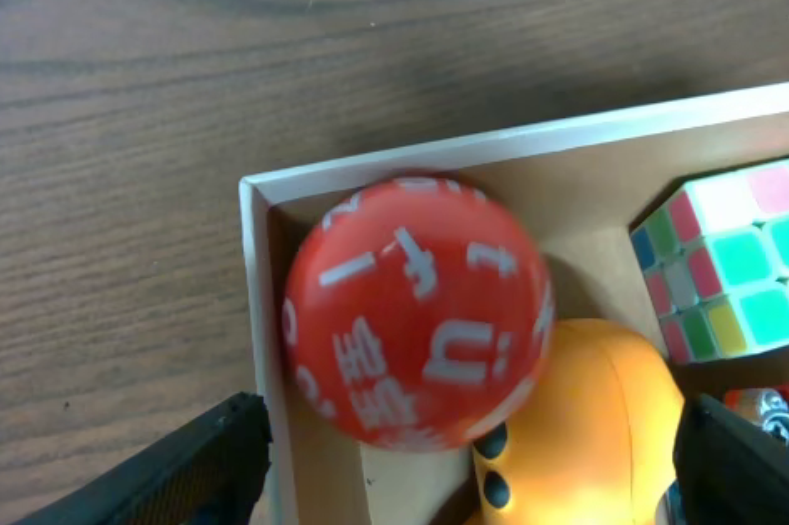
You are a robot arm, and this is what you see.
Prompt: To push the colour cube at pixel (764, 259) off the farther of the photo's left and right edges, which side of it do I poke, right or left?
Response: right

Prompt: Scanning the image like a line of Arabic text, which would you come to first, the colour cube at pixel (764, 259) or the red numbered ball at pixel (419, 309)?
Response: the colour cube

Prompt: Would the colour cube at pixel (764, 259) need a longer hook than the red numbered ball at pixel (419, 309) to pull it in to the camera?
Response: yes

